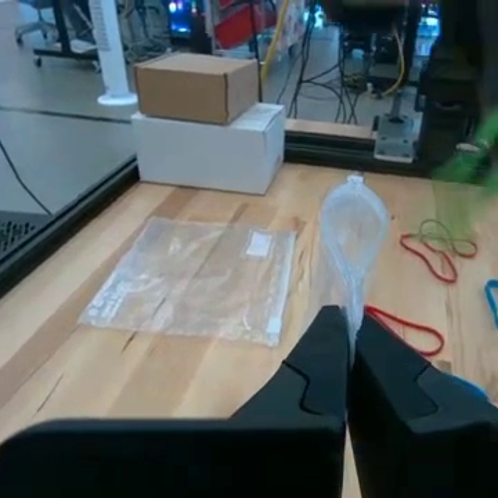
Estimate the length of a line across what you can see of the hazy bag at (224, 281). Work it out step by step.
True size ~ 15.5 cm
Edge pixels: (115, 270), (287, 288)
Size in pixels = sqrt((287 - 115)**2 + (288 - 270)**2) = 173 px
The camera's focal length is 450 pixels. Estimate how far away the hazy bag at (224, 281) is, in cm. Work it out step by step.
Depth = focal length * true size / size in pixels = 450 * 15.5 / 173 = 40.3 cm
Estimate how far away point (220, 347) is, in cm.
33.1
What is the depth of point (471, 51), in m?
0.19
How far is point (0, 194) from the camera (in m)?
2.14
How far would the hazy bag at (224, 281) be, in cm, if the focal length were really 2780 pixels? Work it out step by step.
Depth = focal length * true size / size in pixels = 2780 * 15.5 / 173 = 249.1 cm
